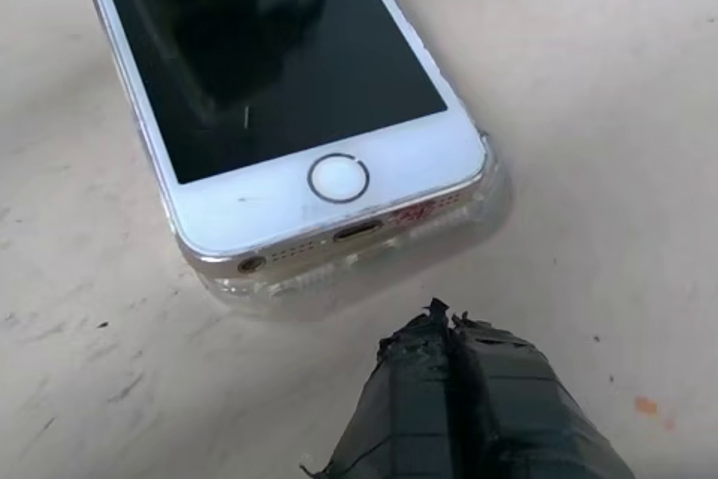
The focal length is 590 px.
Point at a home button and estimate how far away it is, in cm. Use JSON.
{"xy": [338, 177], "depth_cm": 10.9}
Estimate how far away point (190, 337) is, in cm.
11.5
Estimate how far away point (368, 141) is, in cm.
11.2
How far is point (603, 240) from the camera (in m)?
0.12
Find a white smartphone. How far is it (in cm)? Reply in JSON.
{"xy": [301, 121], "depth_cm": 11.4}
